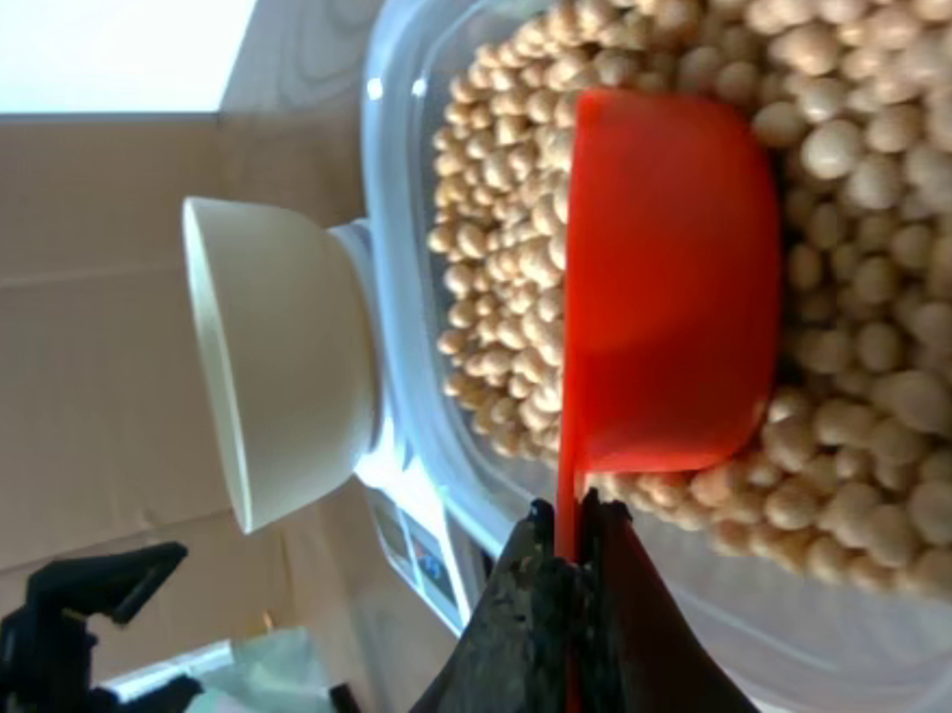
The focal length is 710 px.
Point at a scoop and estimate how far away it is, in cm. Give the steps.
Location: (672, 314)
Opposite edges: (566, 323), (777, 332)
Apparent size = sqrt((777 - 566)^2 + (332 - 323)^2) = 211 px
True size: about 2.9 cm
Distance = focal length * true size / apparent size = 710 * 2.9 / 211 = 9.8 cm
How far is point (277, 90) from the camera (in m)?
0.624
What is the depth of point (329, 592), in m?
0.791
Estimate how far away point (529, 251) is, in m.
0.149
